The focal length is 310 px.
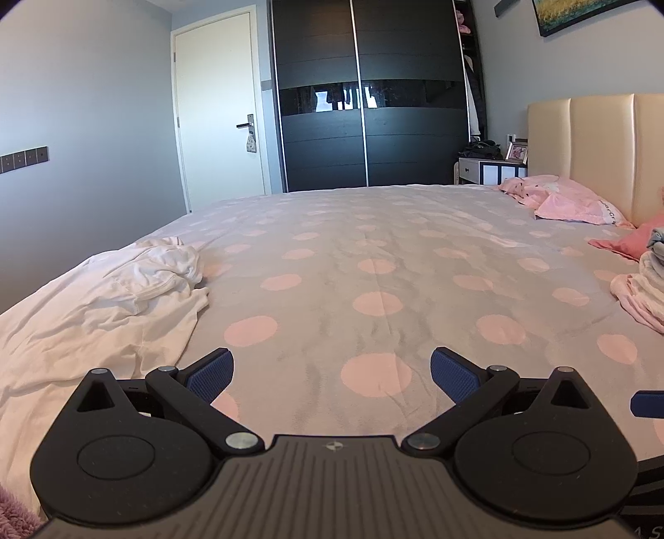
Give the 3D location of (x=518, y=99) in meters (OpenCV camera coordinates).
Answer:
(1.285, -1.230, 1.624)

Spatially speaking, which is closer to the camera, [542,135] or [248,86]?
[542,135]

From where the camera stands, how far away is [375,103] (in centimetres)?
228.5

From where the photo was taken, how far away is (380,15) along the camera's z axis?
1933 millimetres

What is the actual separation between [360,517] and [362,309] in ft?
1.32

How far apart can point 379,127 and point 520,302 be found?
7.606 ft

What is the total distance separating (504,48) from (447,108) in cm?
77.9

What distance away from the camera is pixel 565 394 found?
3.14 inches

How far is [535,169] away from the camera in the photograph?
1489 mm

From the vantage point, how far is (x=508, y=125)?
6.124 feet

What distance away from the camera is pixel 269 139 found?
2.42 meters

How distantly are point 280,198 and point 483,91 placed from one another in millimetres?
2100

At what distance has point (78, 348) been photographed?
0.922 feet

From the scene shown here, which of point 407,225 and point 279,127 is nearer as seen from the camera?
point 407,225

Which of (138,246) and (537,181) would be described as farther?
(537,181)

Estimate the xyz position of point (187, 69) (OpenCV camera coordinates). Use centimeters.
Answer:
(-138.0, -191.8, 217.0)

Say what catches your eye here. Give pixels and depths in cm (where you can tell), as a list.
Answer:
- bed (374, 257): 63.6 cm
- crumpled white garment (104, 307): 35.0 cm
- dark wardrobe (369, 95): 226.4 cm
- pink pillow (569, 203): 89.2 cm
- beige headboard (602, 154)

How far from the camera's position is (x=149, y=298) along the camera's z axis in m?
0.41
